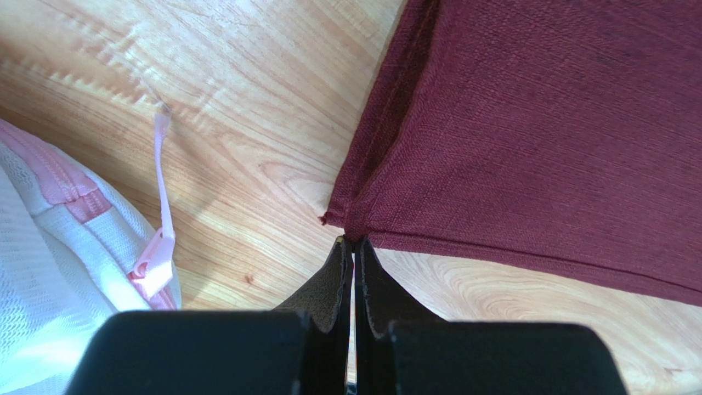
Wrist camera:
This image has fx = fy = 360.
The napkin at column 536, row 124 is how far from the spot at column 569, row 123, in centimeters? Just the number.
1.3
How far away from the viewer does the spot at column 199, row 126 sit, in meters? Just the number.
0.132
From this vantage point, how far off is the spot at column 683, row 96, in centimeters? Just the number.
13.0
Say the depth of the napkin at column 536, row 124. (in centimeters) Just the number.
13.5
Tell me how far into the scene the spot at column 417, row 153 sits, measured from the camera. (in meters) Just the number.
0.139
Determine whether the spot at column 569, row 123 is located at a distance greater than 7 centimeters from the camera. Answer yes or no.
yes
